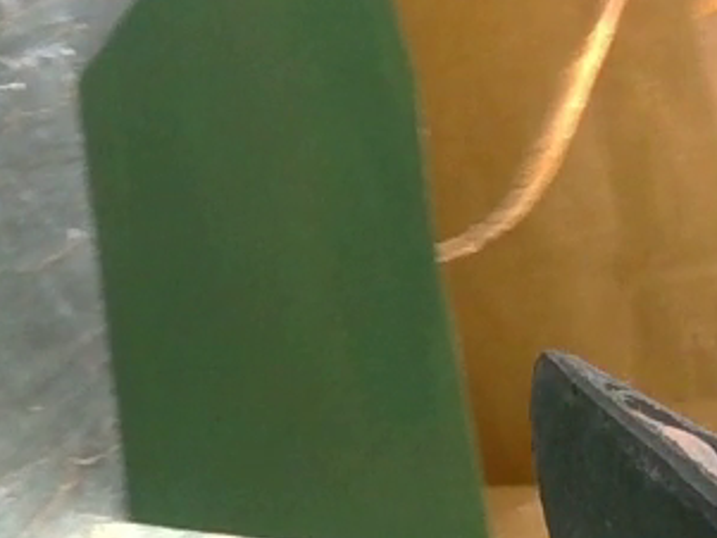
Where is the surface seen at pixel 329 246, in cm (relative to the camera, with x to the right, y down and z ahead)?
(-0.9, -0.6, 28.2)

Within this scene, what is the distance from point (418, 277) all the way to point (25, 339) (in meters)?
0.260

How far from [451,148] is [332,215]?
0.104m

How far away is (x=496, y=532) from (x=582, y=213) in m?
0.134

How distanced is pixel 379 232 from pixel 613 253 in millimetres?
105

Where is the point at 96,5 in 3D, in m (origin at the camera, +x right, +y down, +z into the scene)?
(-0.130, -0.130, 0.494)

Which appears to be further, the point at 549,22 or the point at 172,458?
the point at 172,458

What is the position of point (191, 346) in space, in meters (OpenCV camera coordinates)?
(-0.062, 0.028, 0.374)

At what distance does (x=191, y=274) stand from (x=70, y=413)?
4.90 inches

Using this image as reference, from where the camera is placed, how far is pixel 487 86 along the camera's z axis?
14.10 inches

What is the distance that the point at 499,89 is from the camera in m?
0.354

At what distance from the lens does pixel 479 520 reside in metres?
0.235

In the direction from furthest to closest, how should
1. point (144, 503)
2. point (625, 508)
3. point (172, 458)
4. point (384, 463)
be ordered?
point (144, 503) > point (172, 458) > point (384, 463) > point (625, 508)

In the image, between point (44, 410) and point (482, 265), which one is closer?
point (482, 265)

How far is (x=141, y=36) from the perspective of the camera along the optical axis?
0.397 metres

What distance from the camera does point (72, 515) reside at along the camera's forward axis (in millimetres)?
443

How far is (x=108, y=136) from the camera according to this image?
0.443m

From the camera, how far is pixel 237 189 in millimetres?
330

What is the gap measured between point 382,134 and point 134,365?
221 millimetres

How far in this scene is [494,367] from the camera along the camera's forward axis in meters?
0.368

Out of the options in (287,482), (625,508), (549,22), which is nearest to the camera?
(625,508)

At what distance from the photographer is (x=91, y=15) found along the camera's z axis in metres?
0.493

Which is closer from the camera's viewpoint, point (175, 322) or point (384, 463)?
point (384, 463)
